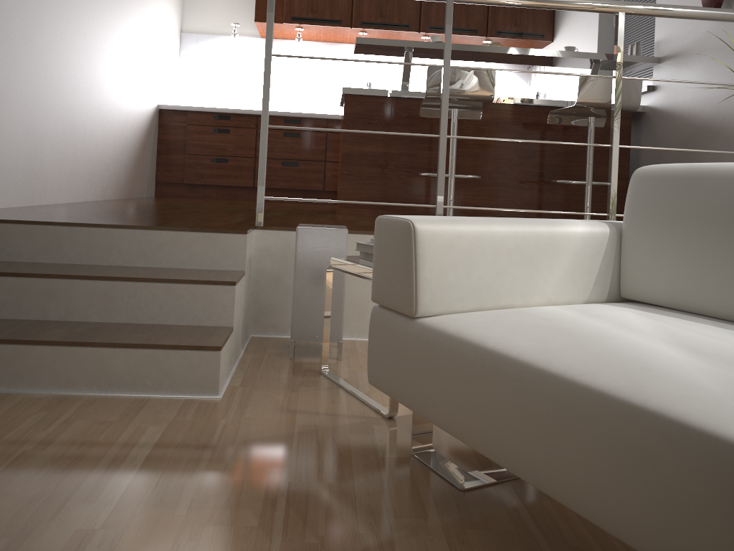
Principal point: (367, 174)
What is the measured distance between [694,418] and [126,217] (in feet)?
8.01

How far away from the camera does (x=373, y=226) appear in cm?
295

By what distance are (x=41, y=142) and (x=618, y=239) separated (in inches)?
114

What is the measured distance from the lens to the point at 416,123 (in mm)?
3932

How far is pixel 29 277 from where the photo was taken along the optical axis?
6.72ft

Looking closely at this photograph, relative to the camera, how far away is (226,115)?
5.52 meters

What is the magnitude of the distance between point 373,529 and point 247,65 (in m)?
5.41

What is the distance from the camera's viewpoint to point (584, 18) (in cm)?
507

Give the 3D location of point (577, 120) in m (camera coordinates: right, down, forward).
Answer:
(1.26, -0.33, 3.77)

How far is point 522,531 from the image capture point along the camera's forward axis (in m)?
1.20

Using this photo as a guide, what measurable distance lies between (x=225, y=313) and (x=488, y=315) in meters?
1.09

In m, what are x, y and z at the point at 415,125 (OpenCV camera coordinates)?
(0.30, -0.31, 3.93)

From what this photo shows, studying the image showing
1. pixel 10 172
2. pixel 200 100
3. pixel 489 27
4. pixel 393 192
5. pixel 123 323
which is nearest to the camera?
pixel 123 323

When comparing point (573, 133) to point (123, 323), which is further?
point (573, 133)

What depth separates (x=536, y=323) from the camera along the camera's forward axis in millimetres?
1204

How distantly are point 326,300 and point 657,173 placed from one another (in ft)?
3.66

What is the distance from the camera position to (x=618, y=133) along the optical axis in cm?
272

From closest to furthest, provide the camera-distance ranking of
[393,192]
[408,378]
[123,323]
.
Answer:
[408,378], [123,323], [393,192]

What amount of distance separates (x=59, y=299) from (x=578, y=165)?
122 inches

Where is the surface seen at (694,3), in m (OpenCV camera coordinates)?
(1.84, -0.96, 3.53)

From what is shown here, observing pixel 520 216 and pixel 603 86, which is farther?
pixel 520 216

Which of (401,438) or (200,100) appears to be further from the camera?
(200,100)

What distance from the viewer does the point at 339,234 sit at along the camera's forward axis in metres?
2.30
